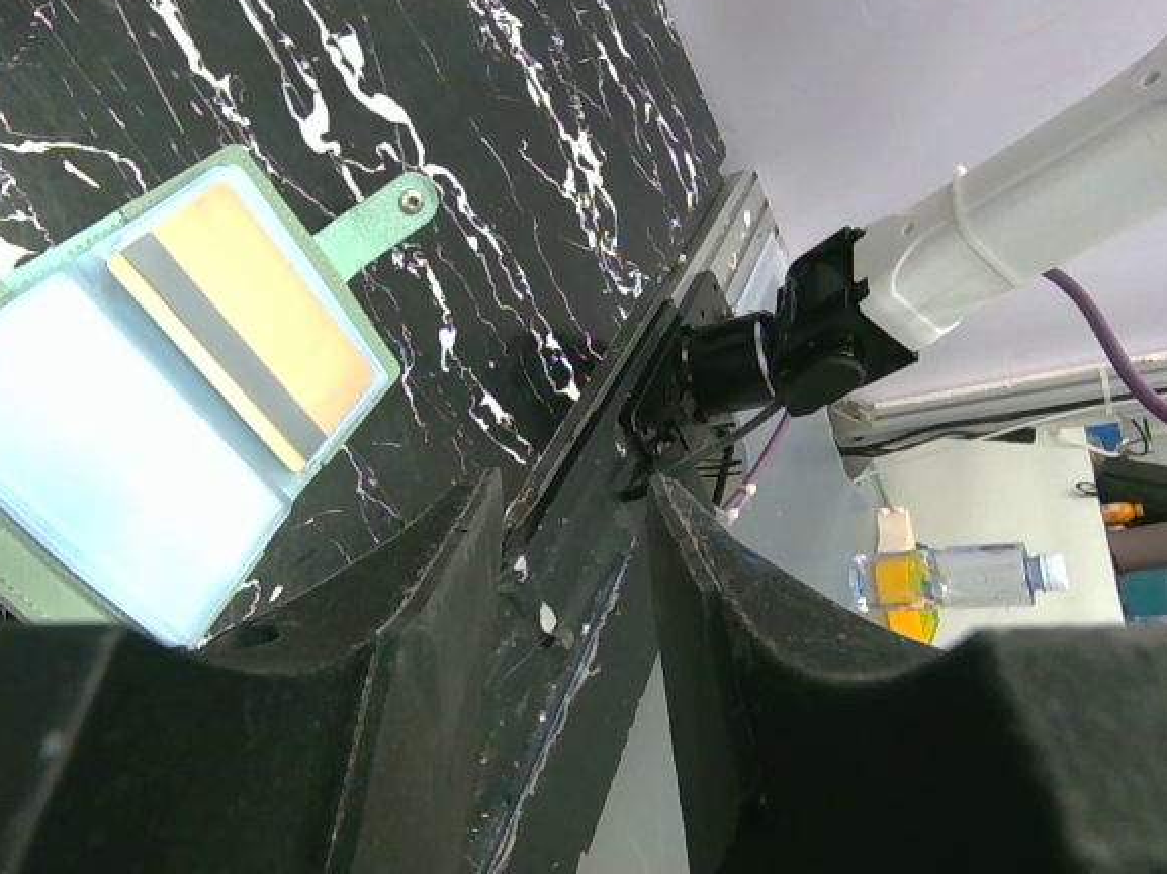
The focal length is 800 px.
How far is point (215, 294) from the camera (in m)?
0.249
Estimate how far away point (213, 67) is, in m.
0.278
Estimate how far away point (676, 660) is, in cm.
10.3
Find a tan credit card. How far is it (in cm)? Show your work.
Location: (213, 278)
Endpoints: (163, 220), (340, 423)
Size in pixels = √((340 - 163)² + (423 - 220)²) = 269 px
Physical size ≈ 8.5 cm
Distance = focal length × physical size / size in pixels = 800 × 8.5 / 269 = 25.3 cm
